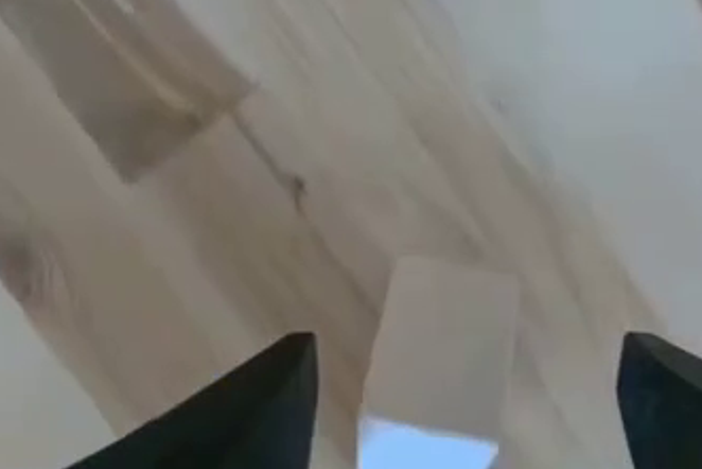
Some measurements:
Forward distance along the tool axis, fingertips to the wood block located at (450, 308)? Around 0.034 meters forward.
